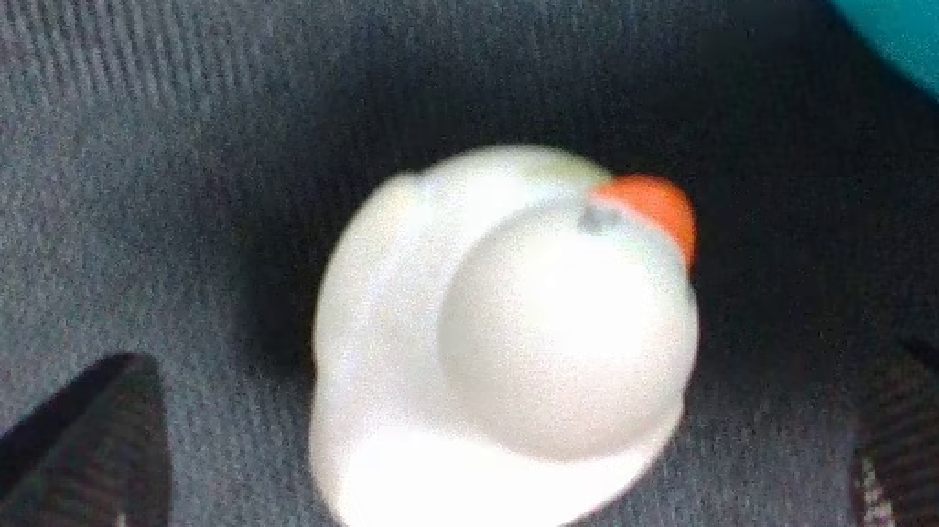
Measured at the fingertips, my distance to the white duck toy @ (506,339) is 1.8 centimeters.
